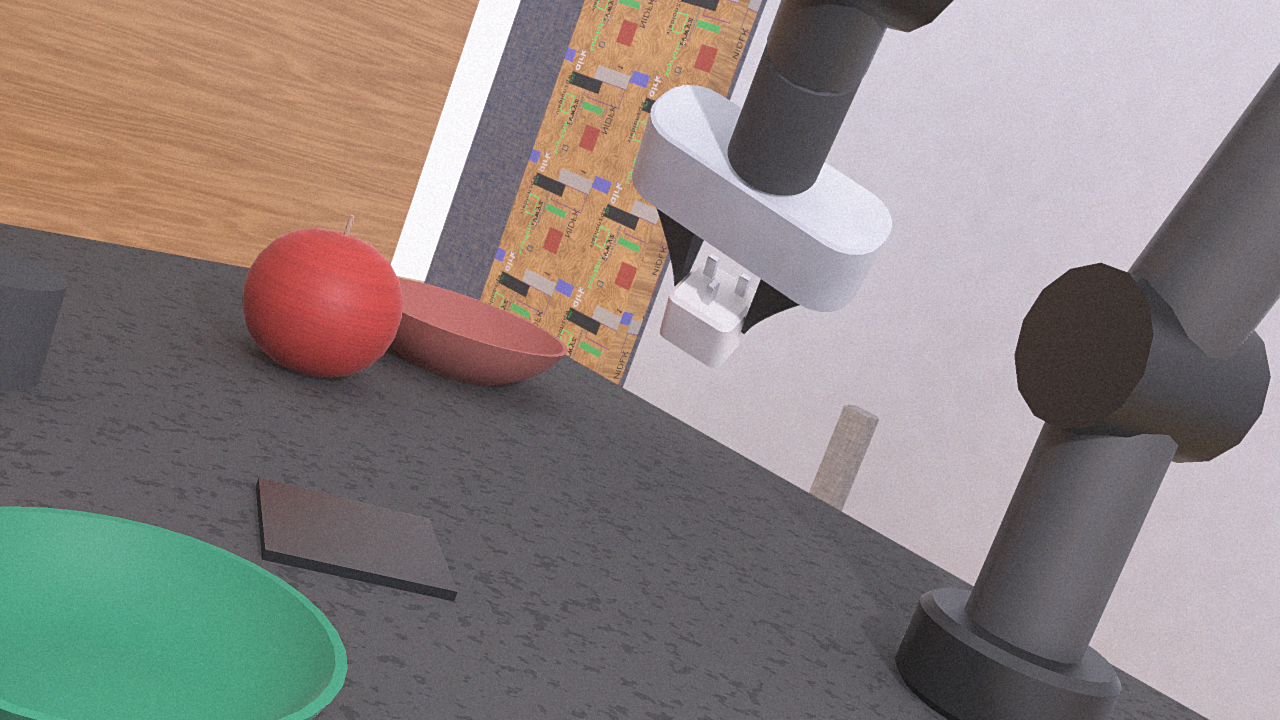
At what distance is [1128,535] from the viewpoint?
52.6cm

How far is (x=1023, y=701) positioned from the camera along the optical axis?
51.5 centimetres

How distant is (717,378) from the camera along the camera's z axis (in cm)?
462.8

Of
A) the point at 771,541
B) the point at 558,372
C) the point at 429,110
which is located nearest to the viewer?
the point at 771,541

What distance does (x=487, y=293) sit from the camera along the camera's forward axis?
2.376 meters

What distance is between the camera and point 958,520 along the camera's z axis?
3.695 metres

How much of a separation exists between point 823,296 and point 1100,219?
9.934ft

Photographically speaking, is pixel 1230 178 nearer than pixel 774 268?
Yes

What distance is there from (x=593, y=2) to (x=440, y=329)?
1656 millimetres

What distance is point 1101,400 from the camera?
502 millimetres

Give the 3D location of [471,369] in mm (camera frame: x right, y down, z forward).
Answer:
(-93, 5, 753)

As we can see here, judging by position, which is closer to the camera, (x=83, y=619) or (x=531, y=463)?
(x=83, y=619)

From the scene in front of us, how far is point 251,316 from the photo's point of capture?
0.650 metres

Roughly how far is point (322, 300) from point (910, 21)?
29.5 cm

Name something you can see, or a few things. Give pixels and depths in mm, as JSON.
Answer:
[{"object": "tile", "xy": [351, 540], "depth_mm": 476}, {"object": "plug", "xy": [708, 313], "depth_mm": 780}]

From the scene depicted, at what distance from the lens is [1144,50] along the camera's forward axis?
350.8cm

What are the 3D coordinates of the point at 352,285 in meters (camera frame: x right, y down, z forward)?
(-0.135, -0.035, 0.643)

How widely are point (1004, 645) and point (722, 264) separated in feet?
13.858
